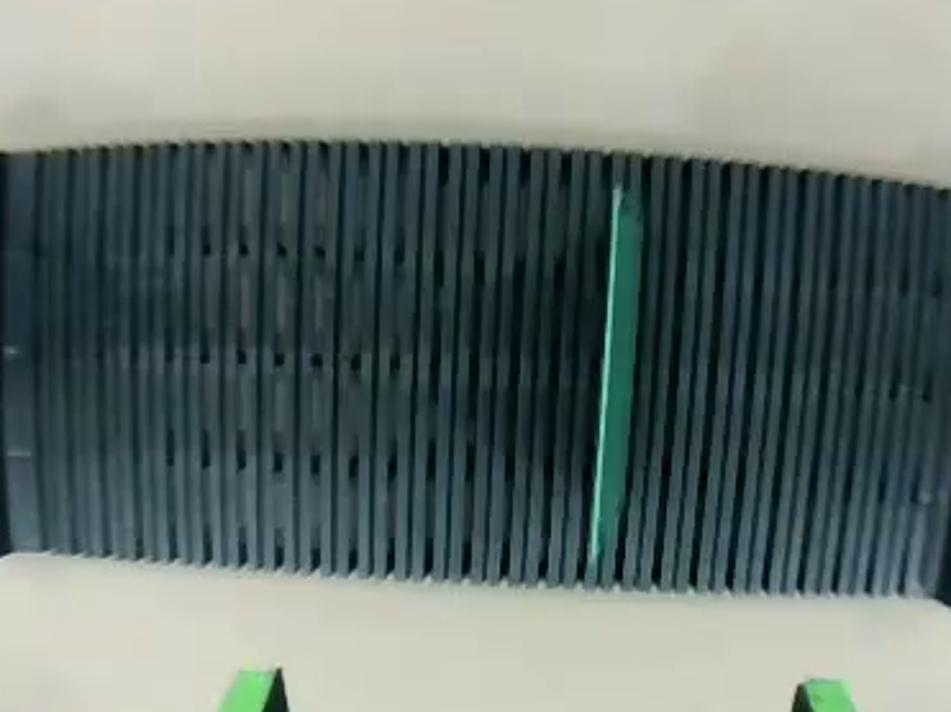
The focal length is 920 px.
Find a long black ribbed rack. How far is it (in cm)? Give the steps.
Pixel: (285, 357)
Opposite edges: (475, 580), (497, 148)
Apparent span = √((497 - 475)² + (580 - 148)²) = 433 px
Real span ≈ 17.5 cm
Depth = focal length · real span / apparent span = 920 · 17.5 / 433 = 37.2 cm
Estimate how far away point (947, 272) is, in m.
0.352
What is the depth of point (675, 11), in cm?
35.5
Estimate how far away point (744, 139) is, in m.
0.365
